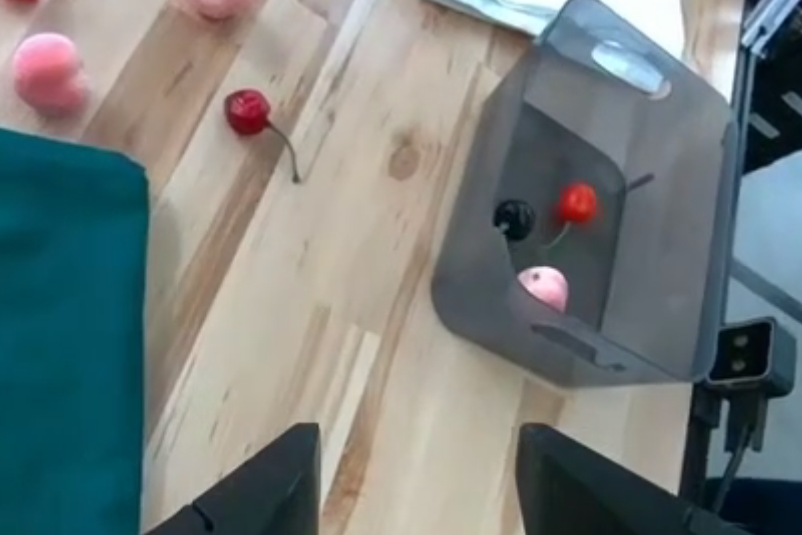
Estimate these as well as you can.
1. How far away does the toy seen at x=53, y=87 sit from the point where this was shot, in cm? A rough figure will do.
29 centimetres.
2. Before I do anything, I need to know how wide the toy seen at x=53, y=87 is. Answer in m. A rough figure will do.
0.03 metres.
